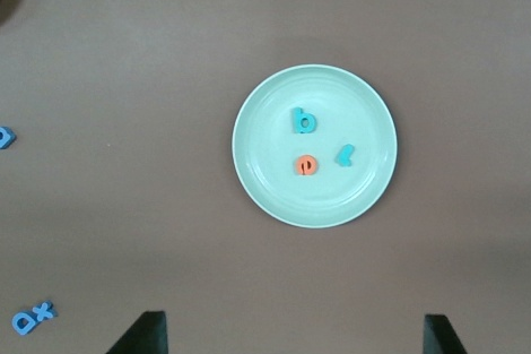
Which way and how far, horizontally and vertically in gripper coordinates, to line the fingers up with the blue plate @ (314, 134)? 2 millimetres left, then 53 millimetres up
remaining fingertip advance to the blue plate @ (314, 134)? approx. 389 millimetres
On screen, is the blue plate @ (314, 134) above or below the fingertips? above
